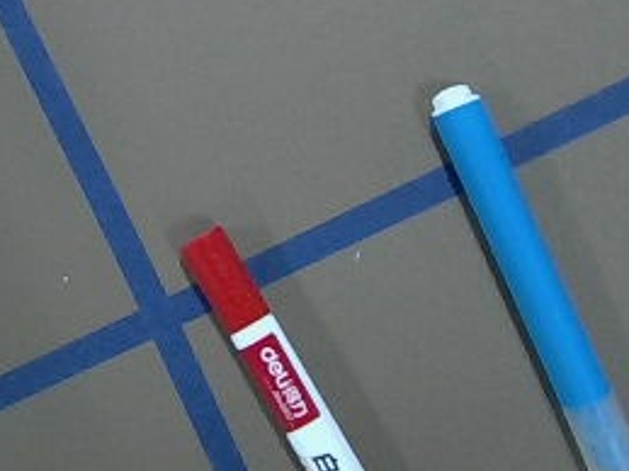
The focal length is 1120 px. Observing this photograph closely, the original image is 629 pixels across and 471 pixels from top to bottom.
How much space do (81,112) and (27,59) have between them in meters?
0.03

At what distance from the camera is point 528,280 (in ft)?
1.14

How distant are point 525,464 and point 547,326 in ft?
0.14

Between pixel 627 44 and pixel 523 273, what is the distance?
3.06 inches

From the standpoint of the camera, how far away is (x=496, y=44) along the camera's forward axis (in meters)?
0.36

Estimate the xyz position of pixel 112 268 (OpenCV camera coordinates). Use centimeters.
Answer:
(-6.5, 1.1, 35.9)

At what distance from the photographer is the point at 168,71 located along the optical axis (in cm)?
35.8

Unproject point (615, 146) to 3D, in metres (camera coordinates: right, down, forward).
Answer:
(0.090, -0.028, 0.358)

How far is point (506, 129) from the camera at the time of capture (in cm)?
35.8

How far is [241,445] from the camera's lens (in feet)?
1.18

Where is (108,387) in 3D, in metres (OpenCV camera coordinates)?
(-0.066, 0.048, 0.360)

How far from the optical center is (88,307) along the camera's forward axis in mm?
359

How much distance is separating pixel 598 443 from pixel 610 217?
0.217 ft

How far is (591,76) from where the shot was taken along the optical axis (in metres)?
0.36

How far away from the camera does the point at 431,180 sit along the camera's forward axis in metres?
0.36

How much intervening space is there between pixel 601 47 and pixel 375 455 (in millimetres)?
143

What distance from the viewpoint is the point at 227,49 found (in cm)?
35.8
